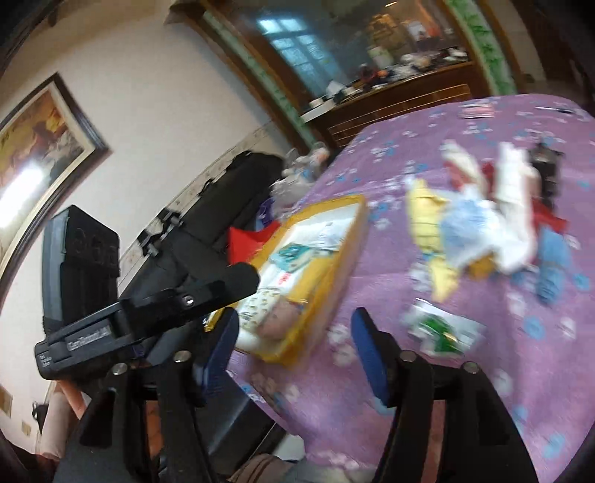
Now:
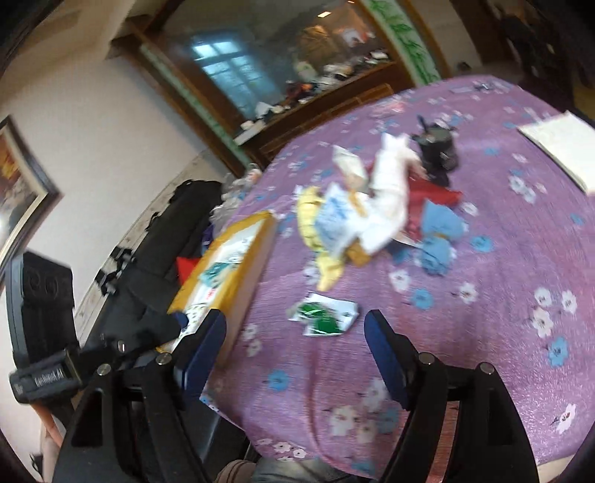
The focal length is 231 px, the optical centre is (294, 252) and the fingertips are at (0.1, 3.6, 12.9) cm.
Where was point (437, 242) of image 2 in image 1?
[558, 273]
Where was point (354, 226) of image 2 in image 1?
[491, 237]
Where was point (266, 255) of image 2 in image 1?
[358, 246]
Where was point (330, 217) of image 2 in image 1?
[463, 221]
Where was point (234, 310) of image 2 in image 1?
[323, 305]
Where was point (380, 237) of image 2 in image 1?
[516, 256]
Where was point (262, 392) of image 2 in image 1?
[363, 414]
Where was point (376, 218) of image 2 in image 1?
[510, 234]
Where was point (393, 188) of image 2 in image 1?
[521, 204]
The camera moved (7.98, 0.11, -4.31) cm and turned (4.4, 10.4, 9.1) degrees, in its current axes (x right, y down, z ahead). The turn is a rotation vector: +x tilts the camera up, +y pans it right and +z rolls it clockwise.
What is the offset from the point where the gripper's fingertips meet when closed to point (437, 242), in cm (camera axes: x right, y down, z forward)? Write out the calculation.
Same point in image 1: (558, 273)
Lens distortion: too large to triangulate
Depth ≈ 17.6 cm
Right of the camera ≈ 12.7 cm
Down from the camera ≈ -0.8 cm
Offset = (right, down, depth) − fingertips = (12.7, -0.8, 17.6) − (0.1, 3.6, 12.9) = (12.6, -4.4, 4.7) cm
Between the fingers? no
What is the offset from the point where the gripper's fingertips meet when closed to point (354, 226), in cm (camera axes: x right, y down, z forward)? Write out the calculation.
Same point in image 1: (491, 237)
Lens distortion: too large to triangulate
Depth ≈ 20.9 cm
Right of the camera ≈ 5.6 cm
Down from the camera ≈ -2.4 cm
Offset = (right, down, depth) − fingertips = (5.6, -2.4, 20.9) − (0.1, 3.6, 12.9) = (5.5, -6.0, 8.0) cm
Between the fingers? no
